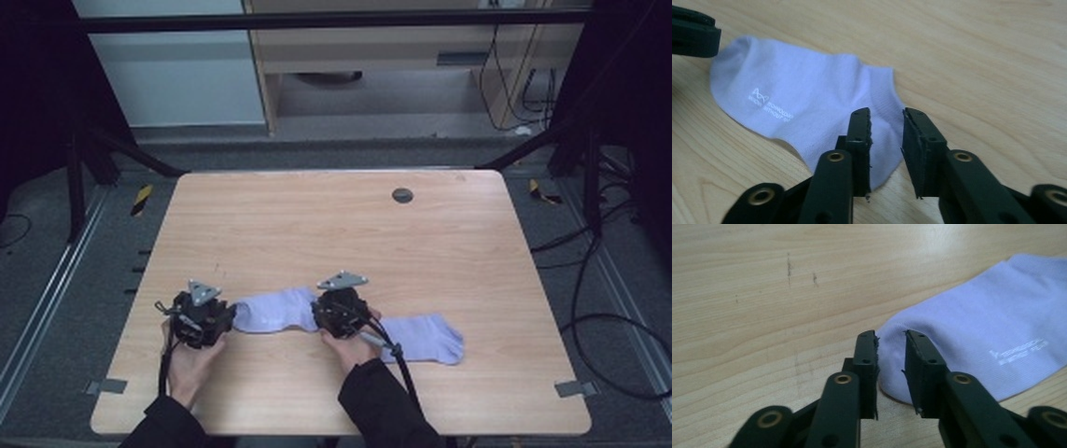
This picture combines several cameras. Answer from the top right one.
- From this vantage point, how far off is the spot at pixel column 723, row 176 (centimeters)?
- 12.9 cm
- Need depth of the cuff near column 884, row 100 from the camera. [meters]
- 0.135 m
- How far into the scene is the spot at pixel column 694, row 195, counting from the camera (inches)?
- 4.9 in
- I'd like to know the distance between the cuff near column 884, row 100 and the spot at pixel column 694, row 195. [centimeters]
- 13.2 cm
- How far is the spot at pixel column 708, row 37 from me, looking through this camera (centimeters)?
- 14.9 cm
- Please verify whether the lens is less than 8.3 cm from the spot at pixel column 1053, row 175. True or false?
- false
